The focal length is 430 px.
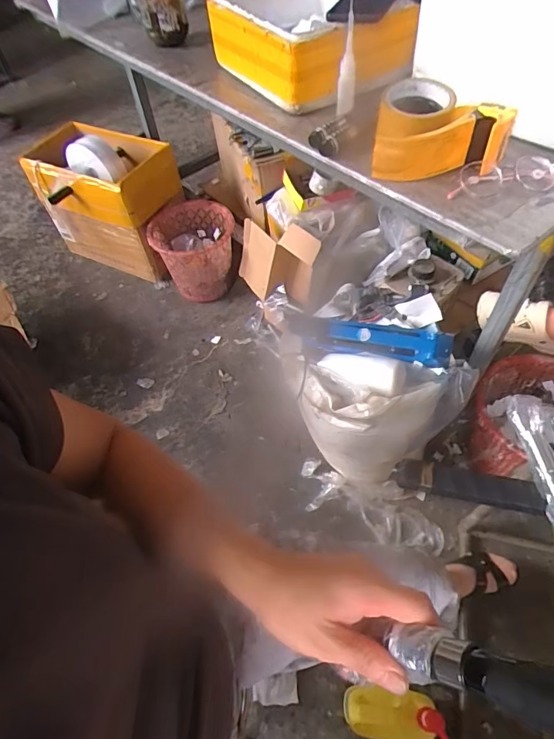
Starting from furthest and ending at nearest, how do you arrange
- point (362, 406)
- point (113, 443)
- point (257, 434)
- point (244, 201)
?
point (244, 201)
point (257, 434)
point (362, 406)
point (113, 443)

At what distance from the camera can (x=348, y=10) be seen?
562mm

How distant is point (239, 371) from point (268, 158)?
63.2 cm

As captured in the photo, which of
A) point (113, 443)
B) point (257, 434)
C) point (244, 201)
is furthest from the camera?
point (244, 201)

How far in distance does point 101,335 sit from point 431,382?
1.11 meters

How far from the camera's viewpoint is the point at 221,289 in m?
1.54

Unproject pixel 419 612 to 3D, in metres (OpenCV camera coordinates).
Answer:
(0.088, 0.151, 0.267)

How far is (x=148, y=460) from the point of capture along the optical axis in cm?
38.7

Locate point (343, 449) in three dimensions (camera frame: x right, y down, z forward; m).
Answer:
(0.143, 0.172, 0.925)

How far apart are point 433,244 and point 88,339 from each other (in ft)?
3.82

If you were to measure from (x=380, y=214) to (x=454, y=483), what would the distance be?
0.86 metres

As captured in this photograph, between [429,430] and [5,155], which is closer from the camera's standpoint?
[429,430]

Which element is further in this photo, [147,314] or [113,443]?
[147,314]

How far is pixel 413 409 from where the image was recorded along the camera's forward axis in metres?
0.80

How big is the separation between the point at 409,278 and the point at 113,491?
1.00 meters

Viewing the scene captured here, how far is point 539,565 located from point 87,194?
1.61 meters

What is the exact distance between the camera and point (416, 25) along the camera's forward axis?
0.59m

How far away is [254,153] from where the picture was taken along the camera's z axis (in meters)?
1.26

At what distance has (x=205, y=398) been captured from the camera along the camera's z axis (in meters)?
1.30

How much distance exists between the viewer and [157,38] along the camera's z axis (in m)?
0.86

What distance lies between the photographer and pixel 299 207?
1243 millimetres

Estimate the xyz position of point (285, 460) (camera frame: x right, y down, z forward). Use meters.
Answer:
(0.022, 0.248, 1.165)

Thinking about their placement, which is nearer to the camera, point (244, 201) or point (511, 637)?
point (511, 637)
